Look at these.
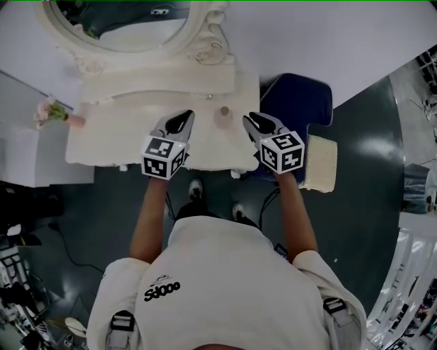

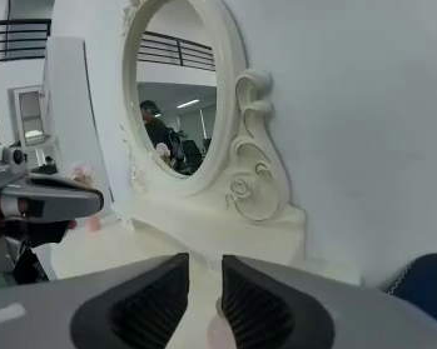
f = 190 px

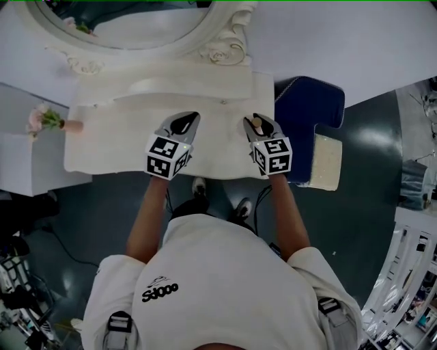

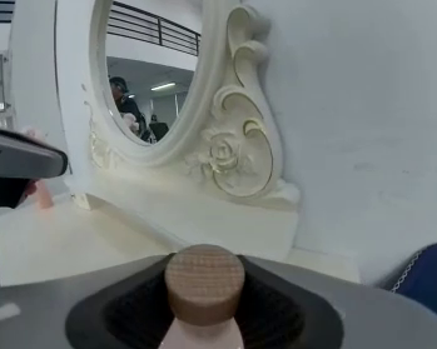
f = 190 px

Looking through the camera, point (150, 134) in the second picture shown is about 66 centimetres away.
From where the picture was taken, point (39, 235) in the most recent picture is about 37 centimetres away.
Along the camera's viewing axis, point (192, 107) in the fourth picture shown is 32 centimetres out.
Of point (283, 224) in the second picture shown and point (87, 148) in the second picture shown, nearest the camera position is point (283, 224) in the second picture shown.
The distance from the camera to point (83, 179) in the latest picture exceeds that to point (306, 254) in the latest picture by 22 centimetres.
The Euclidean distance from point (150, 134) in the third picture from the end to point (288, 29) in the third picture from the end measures 54 centimetres.
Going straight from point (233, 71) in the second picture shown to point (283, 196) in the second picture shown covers 26 centimetres.
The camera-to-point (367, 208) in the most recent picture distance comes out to 26 centimetres.
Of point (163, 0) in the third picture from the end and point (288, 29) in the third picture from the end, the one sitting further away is point (163, 0) in the third picture from the end.
